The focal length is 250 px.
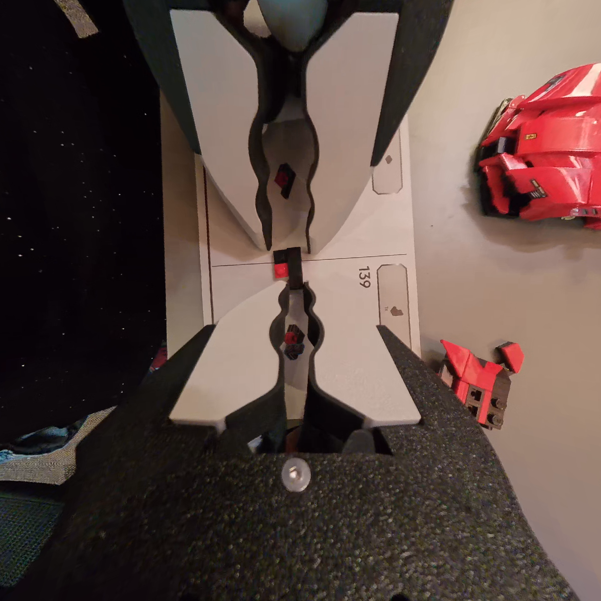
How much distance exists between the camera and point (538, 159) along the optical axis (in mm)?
123

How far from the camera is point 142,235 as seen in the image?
174mm

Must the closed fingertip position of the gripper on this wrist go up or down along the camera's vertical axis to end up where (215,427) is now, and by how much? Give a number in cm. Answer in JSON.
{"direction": "down", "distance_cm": 4.0}

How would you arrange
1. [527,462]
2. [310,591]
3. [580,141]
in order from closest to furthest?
[310,591] < [580,141] < [527,462]

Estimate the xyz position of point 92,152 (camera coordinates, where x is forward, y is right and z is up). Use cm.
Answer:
(16.0, -13.2, 9.4)

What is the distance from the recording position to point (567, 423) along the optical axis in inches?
5.56

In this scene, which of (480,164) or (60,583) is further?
(480,164)

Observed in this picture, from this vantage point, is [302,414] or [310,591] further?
[302,414]

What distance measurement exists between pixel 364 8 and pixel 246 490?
12.3cm

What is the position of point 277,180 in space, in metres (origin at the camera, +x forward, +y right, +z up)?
(0.150, -0.014, 0.071)

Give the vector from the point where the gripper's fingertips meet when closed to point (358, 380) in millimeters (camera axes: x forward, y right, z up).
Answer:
(-70, 19, -32)

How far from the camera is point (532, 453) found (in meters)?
0.142

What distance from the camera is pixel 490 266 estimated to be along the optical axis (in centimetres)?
14.4

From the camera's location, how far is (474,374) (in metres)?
0.128

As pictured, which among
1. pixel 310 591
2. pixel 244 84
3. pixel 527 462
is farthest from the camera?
pixel 527 462

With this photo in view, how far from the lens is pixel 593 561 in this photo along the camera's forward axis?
14.0 centimetres

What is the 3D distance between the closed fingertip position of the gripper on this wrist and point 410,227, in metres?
0.073

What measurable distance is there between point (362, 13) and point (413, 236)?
0.326ft

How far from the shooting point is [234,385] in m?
0.072

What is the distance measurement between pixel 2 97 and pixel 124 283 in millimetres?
110

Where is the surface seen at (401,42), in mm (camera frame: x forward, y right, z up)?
(75, 30, 76)

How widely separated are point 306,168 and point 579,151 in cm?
12.9

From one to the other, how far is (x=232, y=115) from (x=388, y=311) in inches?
4.70

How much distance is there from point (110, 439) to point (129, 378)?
195mm

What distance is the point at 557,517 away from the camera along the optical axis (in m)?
0.141

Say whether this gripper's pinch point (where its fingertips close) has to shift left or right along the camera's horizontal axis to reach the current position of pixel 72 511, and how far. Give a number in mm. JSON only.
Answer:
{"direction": "left", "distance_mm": 42}

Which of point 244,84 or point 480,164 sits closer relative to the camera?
point 244,84
